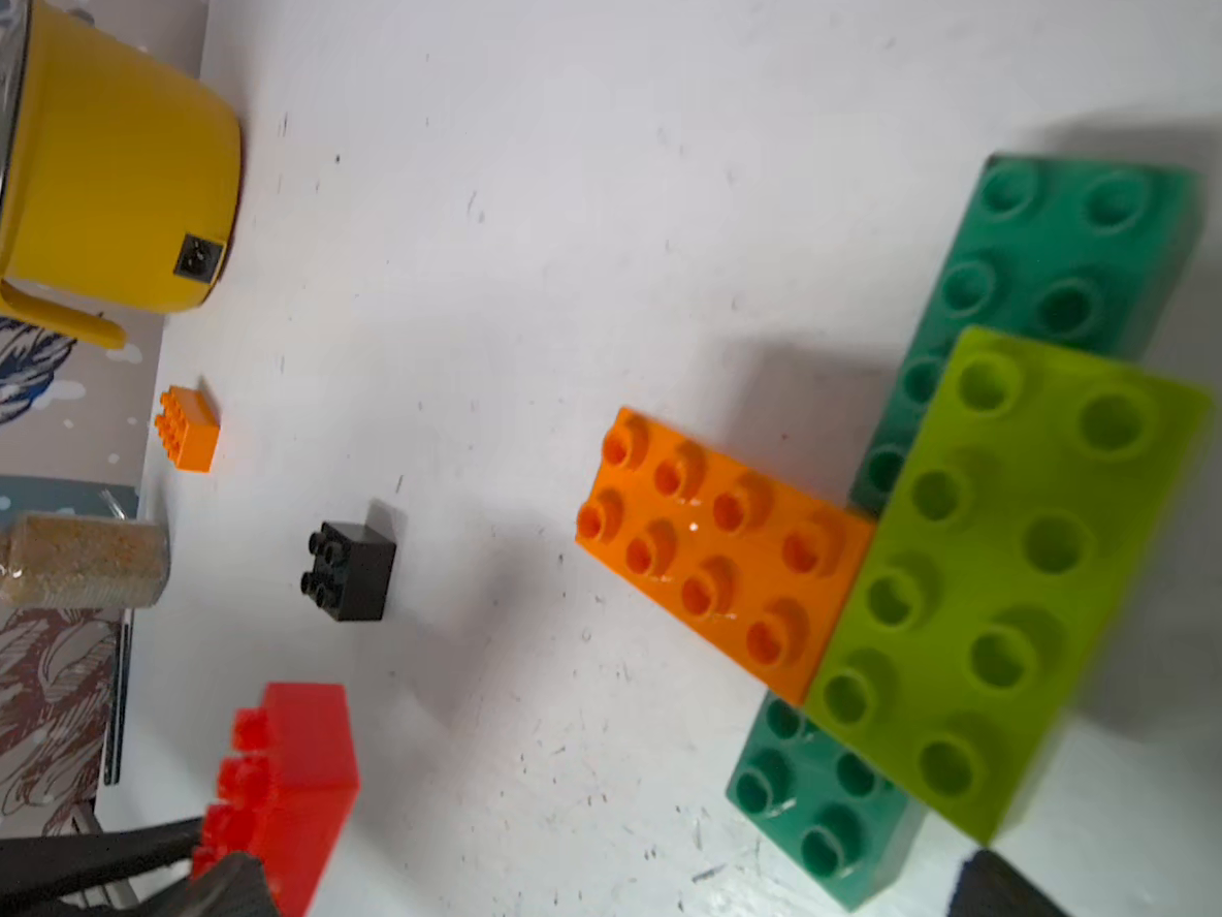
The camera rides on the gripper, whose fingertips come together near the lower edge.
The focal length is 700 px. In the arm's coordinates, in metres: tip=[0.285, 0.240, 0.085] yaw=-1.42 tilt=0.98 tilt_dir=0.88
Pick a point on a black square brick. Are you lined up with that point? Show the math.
Black square brick: pixel (349, 574)
Where the gripper would land, going straight down: (812, 824)
Gap right in the image ≈ -0.196 m
Gap up in the image ≈ 0.057 m
Image right, in the arm's axes = (cos(yaw), sin(yaw)) = (cos(-1.42), sin(-1.42)) = (0.150, -0.989)
Image up, in the arm's axes = (-sin(yaw), cos(yaw)) = (0.989, 0.150)
Move = gap right * image right + gap up * image up = -0.196 * (0.150, -0.989) + 0.057 * (0.989, 0.150) = (0.027, 0.202) m
Target = tip + move = (0.285, 0.240) + (0.027, 0.202) = (0.312, 0.442) m
Distance to move = sqrt(0.027^2 + 0.202^2) = 0.204 m
Lined up (within 0.02 m)? 0.204 >= 0.02, so no
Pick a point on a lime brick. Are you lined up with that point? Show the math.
Lime brick: pixel (1009, 569)
Where the gripper would land, going straight down: (812, 824)
Gap right in the image ≈ 0.043 m
Gap up in the image ≈ 0.041 m
Image right, in the arm's axes = (cos(yaw), sin(yaw)) = (cos(-1.42), sin(-1.42)) = (0.150, -0.989)
Image up, in the arm's axes = (-sin(yaw), cos(yaw)) = (0.989, 0.150)
Move = gap right * image right + gap up * image up = 0.043 * (0.150, -0.989) + 0.041 * (0.989, 0.150) = (0.047, -0.036) m
Target = tip + move = (0.285, 0.240) + (0.047, -0.036) = (0.332, 0.204) m
Distance to move = sqrt(0.047^2 + (-0.036)^2) = 0.059 m
Lined up (within 0.02 m)? 0.059 >= 0.02, so no
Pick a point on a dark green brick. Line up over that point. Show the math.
Dark green brick: pixel (1056, 249)
Where the gripper would land, going straight down: (812, 824)
Gap right in the image ≈ 0.050 m
Gap up in the image ≈ 0.090 m
Image right, in the arm's axes = (cos(yaw), sin(yaw)) = (cos(-1.42), sin(-1.42)) = (0.150, -0.989)
Image up, in the arm's axes = (-sin(yaw), cos(yaw)) = (0.989, 0.150)
Move = gap right * image right + gap up * image up = 0.050 * (0.150, -0.989) + 0.090 * (0.989, 0.150) = (0.097, -0.036) m
Target = tip + move = (0.285, 0.240) + (0.097, -0.036) = (0.382, 0.204) m
Distance to move = sqrt(0.097^2 + (-0.036)^2) = 0.103 m
Lined up already (within 0.02 m)? 0.103 >= 0.02, so no
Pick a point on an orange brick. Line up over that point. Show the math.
Orange brick: pixel (726, 548)
Where the gripper would land, going straight down: (812, 824)
Gap right in the image ≈ -0.005 m
Gap up in the image ≈ 0.048 m
Image right, in the arm's axes = (cos(yaw), sin(yaw)) = (cos(-1.42), sin(-1.42)) = (0.150, -0.989)
Image up, in the arm's axes = (-sin(yaw), cos(yaw)) = (0.989, 0.150)
Move = gap right * image right + gap up * image up = -0.005 * (0.150, -0.989) + 0.048 * (0.989, 0.150) = (0.047, 0.012) m
Target = tip + move = (0.285, 0.240) + (0.047, 0.012) = (0.332, 0.252) m
Distance to move = sqrt(0.047^2 + 0.012^2) = 0.049 m
Lined up already (within 0.02 m)? 0.049 >= 0.02, so no
